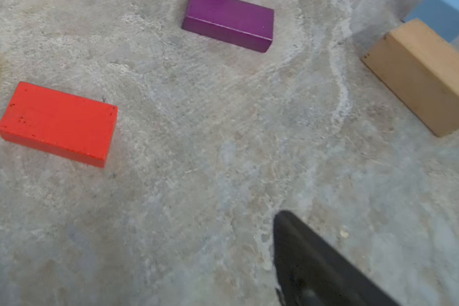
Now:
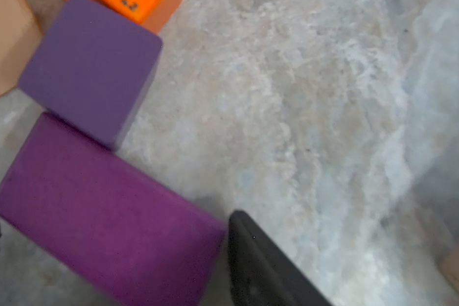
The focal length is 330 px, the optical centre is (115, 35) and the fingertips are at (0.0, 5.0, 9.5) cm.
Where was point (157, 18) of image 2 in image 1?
out of view
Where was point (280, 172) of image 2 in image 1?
[296, 21]
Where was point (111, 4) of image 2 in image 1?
out of view
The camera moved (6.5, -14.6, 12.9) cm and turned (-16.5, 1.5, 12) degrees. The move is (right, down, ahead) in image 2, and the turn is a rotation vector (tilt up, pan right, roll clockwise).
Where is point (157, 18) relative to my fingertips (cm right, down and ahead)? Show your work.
In image 1: out of view, so can't triangulate
Depth ≈ 10.4 cm
Right of the camera = (x − centre x) × depth / focal length = (157 − 115) × 10.4 / 330 = 1.3 cm
Down from the camera = (y − centre y) × depth / focal length = (18 − 35) × 10.4 / 330 = -0.5 cm
From the fingertips = (right, down, depth) − fingertips = (1.3, -0.5, 10.4) − (0.0, 5.0, 9.5) = (1.3, -5.5, 0.9) cm
If I closed now, would that point be between the fingertips? no
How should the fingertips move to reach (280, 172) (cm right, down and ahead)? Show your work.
In image 1: (296, 21)
Lens distortion: small
With the camera's turn undone = (296, 21) rotated by (16.5, -1.5, -12) degrees = (280, -116)
Disparity in y = -116 − 172 = -288 px
Pixels from centre = -116 − 35 = -151 px
Depth = (focal length × move down − pixels from centre × move ahead) / disparity = (330 × (-14.6) − (-151) × 12.9) / (-288) = (-4818 − (-1947.9)) / (-288) = -2870.1 / (-288) = 10.0 cm
Right of the camera ≈ 5.0 cm
Down from the camera ≈ 3.9 cm
From the fingertips = (right, down, depth) − fingertips = (5.0, 3.9, 10.0) − (0.0, 5.0, 9.5) = (5.0, -1.1, 0.5) cm
If I closed now, would that point be between the fingertips? maybe
